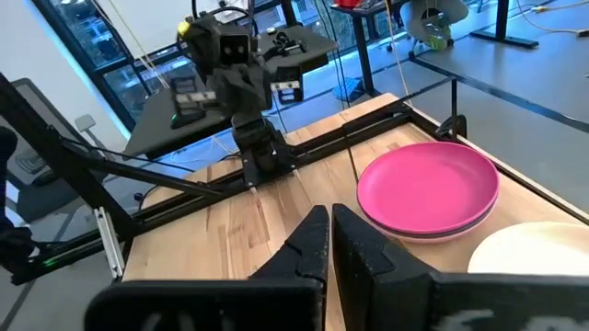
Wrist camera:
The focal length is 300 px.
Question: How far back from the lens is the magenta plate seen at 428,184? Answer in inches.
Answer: Approximately 18.3 in.

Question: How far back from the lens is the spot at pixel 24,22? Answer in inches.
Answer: Approximately 105.8 in.

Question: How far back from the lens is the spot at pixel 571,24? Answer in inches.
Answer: Approximately 105.7 in.

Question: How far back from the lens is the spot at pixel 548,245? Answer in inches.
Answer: Approximately 13.7 in.

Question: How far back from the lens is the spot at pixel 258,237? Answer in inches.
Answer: Approximately 23.2 in.

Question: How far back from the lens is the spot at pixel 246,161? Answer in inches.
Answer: Approximately 30.8 in.

